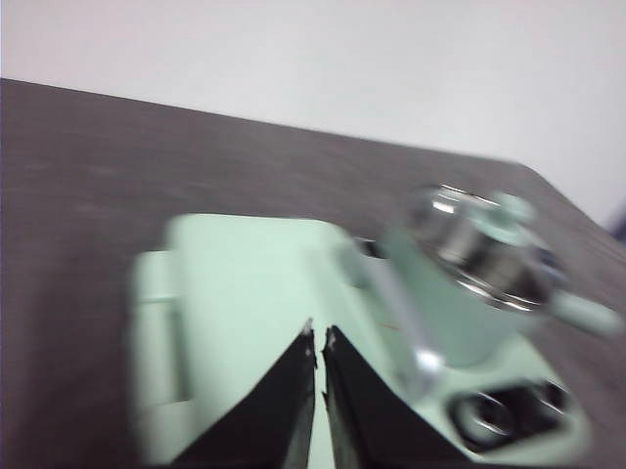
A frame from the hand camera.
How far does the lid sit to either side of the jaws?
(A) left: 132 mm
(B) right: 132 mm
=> B
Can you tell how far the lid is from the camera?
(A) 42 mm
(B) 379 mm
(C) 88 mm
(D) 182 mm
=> B
